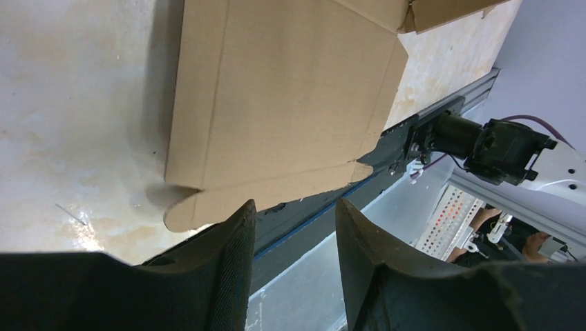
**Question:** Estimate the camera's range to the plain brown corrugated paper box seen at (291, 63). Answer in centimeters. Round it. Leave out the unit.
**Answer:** 20

